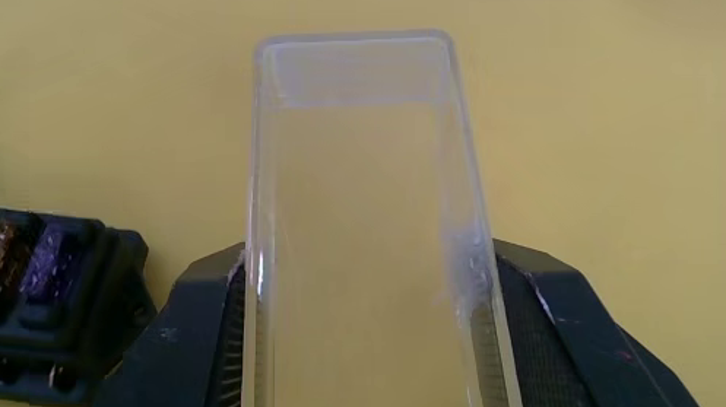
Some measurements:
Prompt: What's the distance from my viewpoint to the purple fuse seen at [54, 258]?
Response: 5.3 in

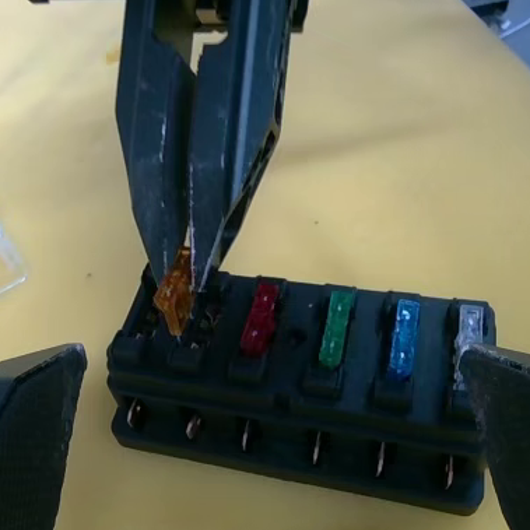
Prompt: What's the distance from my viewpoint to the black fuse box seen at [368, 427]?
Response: 5.0 in

